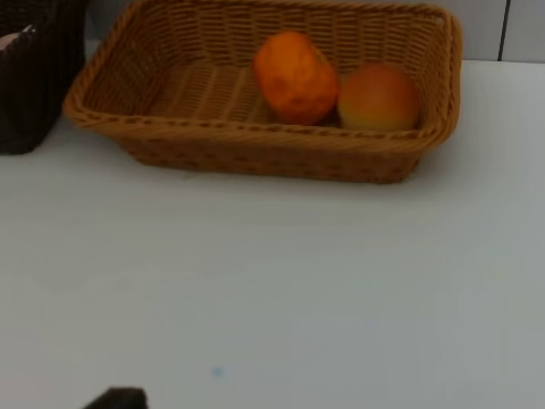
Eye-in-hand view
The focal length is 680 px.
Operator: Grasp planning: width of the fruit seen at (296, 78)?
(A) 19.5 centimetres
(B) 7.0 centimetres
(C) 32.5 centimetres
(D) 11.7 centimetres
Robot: (B) 7.0 centimetres
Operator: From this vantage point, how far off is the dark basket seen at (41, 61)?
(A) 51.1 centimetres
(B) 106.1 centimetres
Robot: (A) 51.1 centimetres
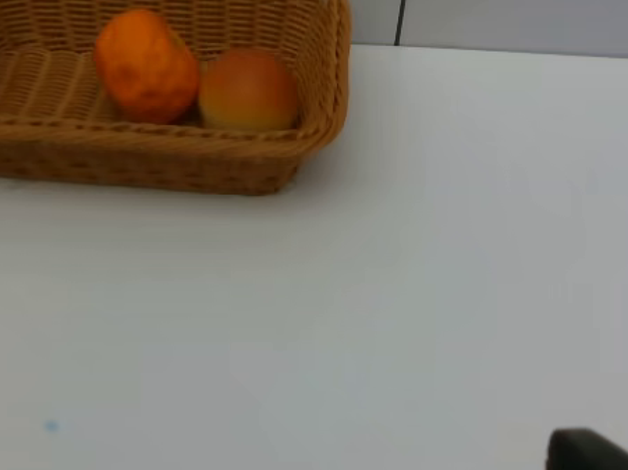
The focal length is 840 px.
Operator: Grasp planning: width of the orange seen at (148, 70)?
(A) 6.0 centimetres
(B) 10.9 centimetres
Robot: (A) 6.0 centimetres
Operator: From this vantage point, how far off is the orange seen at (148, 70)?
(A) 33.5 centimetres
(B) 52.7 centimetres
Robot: (B) 52.7 centimetres
